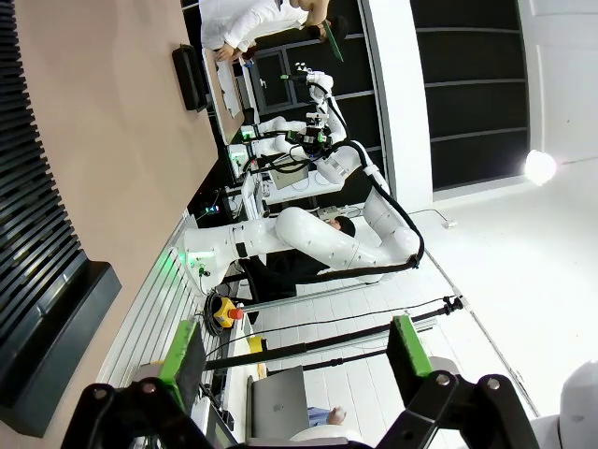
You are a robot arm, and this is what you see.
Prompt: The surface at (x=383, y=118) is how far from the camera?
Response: 4.69 metres

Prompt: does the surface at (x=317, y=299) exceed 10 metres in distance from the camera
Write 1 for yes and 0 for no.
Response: 0

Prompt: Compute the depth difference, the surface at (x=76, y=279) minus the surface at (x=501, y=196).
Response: -4.75 metres

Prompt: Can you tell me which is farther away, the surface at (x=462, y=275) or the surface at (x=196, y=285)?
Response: the surface at (x=462, y=275)

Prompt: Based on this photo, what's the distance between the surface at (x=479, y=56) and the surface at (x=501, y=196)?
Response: 2.36 metres

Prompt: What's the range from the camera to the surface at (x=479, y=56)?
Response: 4.34 metres

